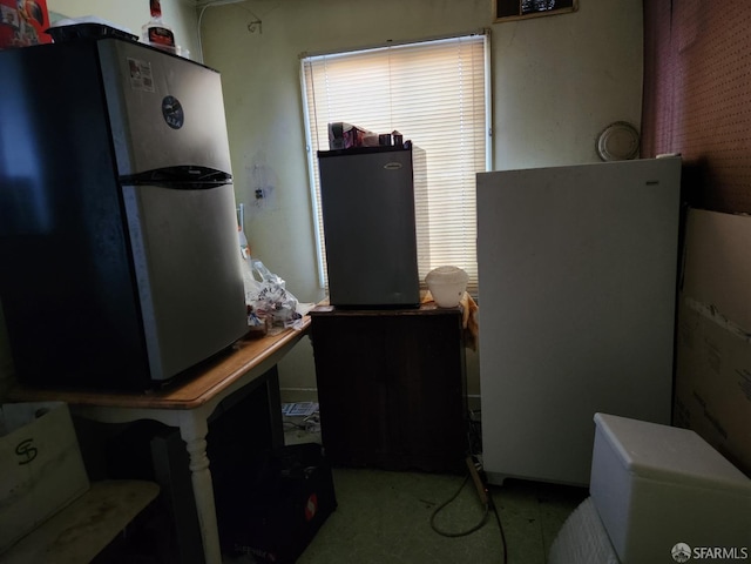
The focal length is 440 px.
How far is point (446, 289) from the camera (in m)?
2.078
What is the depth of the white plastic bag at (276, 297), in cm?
214.0
